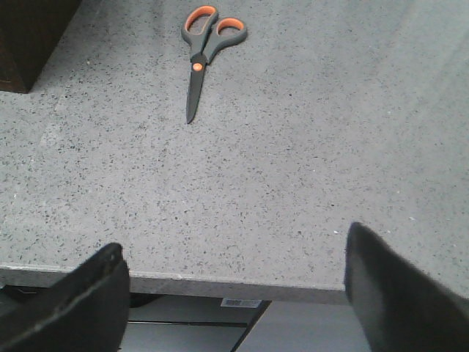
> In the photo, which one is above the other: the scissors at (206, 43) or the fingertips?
the scissors at (206, 43)
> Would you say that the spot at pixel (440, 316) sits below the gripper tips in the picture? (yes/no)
yes
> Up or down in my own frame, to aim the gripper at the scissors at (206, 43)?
up
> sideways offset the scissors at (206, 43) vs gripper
37 millimetres left
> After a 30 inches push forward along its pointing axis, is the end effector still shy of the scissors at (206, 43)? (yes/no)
no
